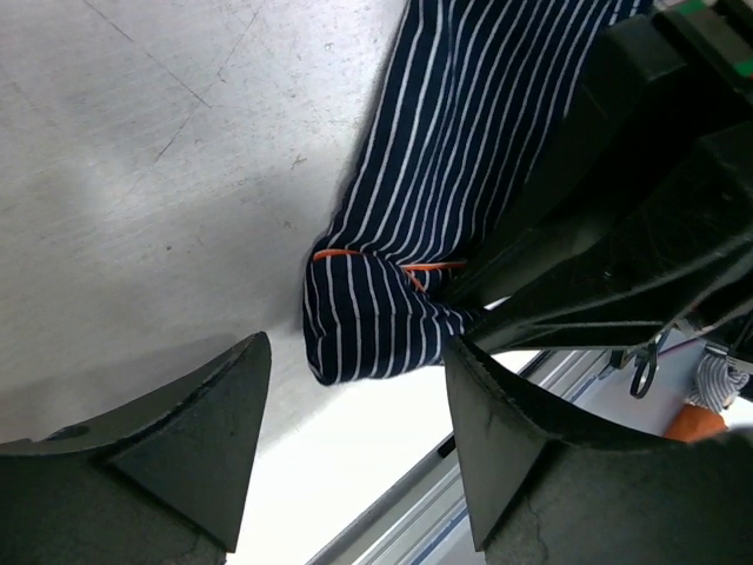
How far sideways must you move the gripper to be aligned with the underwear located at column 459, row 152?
3.6 centimetres right.
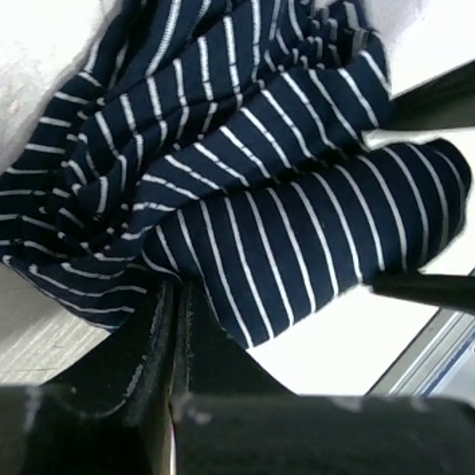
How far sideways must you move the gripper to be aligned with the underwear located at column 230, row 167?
1.2 centimetres right.
